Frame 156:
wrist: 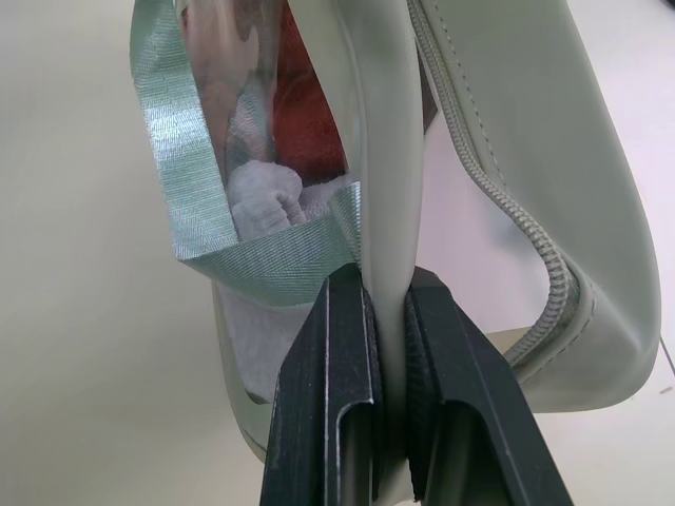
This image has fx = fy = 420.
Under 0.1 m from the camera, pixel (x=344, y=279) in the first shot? Yes
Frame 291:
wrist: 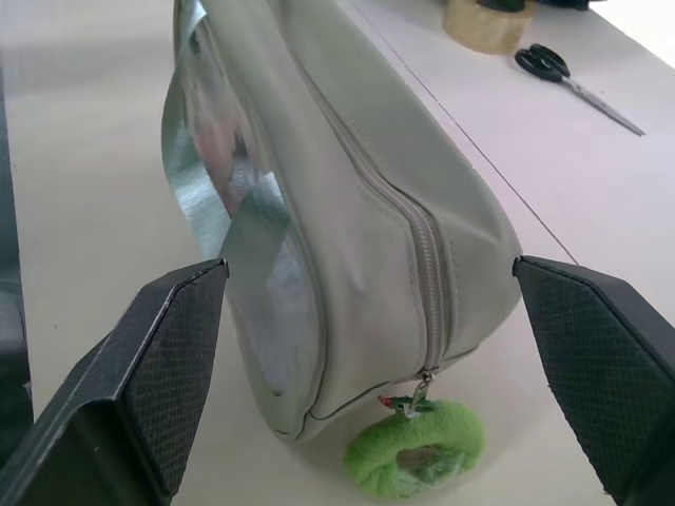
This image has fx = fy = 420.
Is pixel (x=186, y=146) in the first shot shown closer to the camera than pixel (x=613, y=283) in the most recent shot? No
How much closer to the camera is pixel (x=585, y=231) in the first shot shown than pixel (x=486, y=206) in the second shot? 0.048 m
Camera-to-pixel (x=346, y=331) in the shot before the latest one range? 0.066 m
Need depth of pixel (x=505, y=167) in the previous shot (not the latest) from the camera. 0.103 m
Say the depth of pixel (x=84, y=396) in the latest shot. 0.055 m
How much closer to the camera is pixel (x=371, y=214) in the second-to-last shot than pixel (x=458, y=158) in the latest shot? 0.084 m
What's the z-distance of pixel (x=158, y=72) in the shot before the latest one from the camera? 0.156 m
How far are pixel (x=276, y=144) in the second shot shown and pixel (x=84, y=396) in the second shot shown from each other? 0.105 m
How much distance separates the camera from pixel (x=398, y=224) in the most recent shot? 0.137 m
